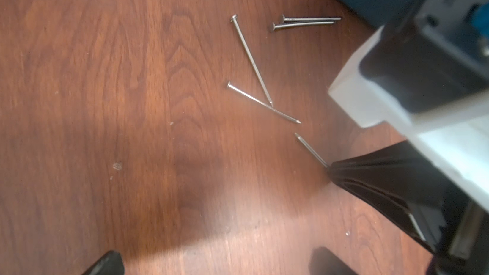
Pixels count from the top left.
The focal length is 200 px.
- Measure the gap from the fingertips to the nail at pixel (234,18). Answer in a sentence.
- The nail at pixel (234,18) is 15.6 centimetres away.
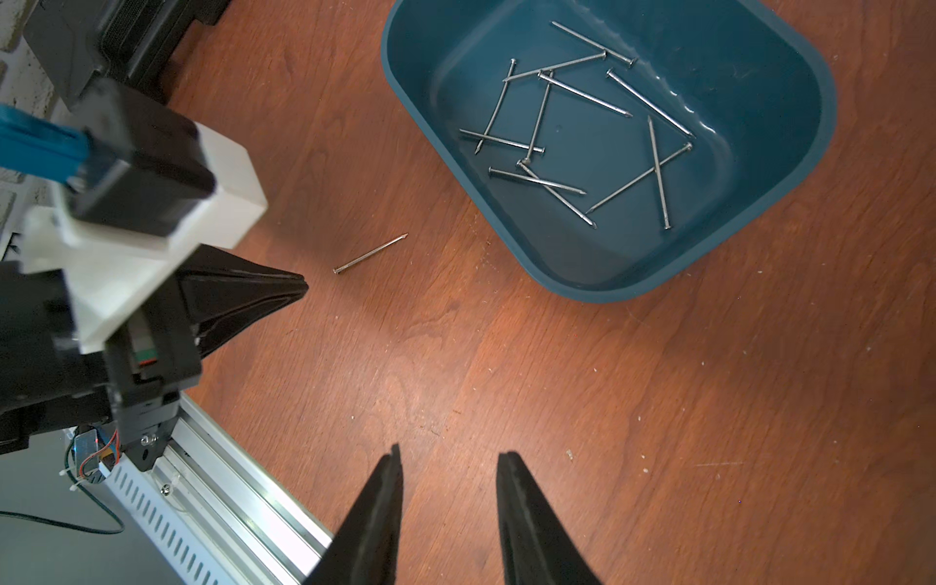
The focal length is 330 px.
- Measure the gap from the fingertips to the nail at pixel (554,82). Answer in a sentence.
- The nail at pixel (554,82) is 26.0 centimetres away.
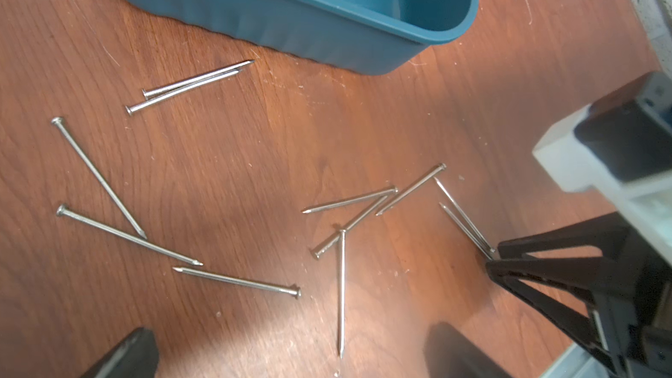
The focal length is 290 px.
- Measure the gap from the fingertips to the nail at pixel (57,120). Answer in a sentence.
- The nail at pixel (57,120) is 15.5 centimetres away.
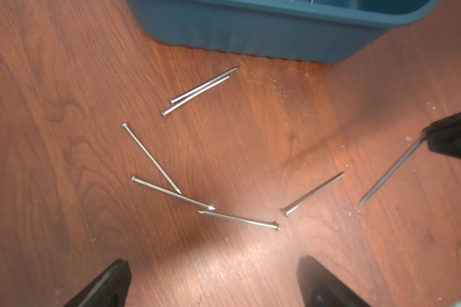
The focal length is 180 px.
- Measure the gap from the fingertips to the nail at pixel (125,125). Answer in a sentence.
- The nail at pixel (125,125) is 12.9 centimetres away.
